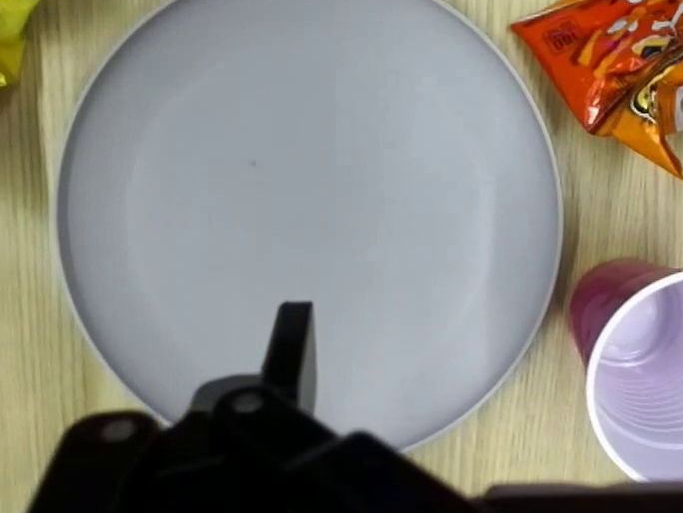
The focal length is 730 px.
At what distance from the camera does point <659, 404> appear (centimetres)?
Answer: ~34.5cm.
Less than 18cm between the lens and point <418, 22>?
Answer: Nope.
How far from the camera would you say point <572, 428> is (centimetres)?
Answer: ~40.2cm.
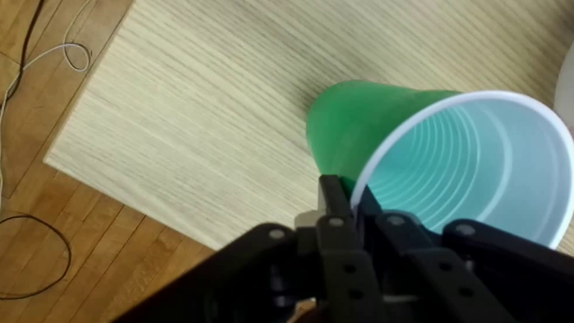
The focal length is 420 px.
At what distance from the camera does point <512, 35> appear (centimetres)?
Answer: ~29.4cm.
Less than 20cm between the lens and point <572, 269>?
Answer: Yep.
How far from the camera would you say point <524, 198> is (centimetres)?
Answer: ~18.8cm.
